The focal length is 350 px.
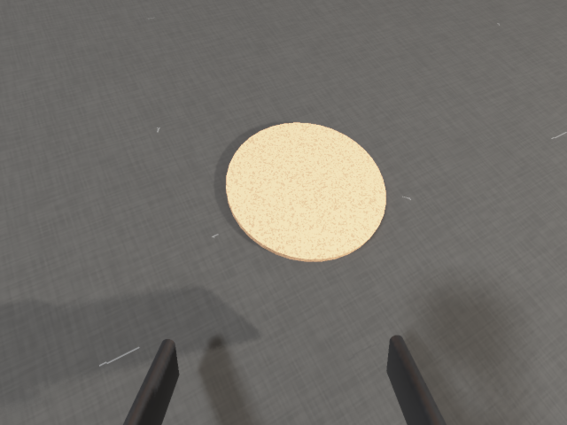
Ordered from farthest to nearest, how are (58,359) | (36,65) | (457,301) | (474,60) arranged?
(474,60), (36,65), (457,301), (58,359)

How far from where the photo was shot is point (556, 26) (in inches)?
13.81

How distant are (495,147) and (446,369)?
170mm

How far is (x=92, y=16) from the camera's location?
0.280 m

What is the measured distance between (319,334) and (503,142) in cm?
20.5

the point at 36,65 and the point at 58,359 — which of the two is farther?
the point at 36,65

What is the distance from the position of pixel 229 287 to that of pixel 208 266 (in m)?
0.017

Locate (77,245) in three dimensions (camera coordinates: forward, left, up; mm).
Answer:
(189, 112, -18)

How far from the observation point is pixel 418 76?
0.289 meters

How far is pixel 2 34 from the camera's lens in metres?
0.259

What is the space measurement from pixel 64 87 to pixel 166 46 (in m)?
0.081

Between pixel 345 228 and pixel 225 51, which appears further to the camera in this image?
pixel 225 51

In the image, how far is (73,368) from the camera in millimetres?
161

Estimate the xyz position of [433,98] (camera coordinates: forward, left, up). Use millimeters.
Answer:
(278, -120, 91)

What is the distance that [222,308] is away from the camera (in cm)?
18.1

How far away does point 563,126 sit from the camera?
0.279 meters

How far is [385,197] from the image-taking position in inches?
8.73
